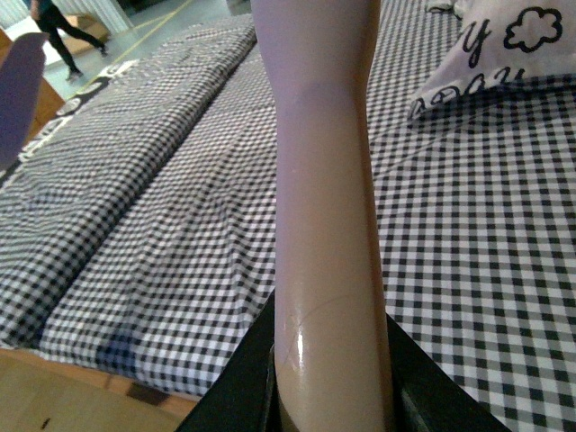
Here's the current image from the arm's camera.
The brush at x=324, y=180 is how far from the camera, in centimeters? 7.9 centimeters
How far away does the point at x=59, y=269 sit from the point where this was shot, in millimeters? 705 millimeters
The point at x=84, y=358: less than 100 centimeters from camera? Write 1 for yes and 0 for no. 1
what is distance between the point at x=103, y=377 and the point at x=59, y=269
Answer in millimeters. 236 millimeters
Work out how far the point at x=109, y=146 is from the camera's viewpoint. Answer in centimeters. 98.7 centimeters
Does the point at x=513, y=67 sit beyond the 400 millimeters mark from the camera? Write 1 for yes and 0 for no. 1
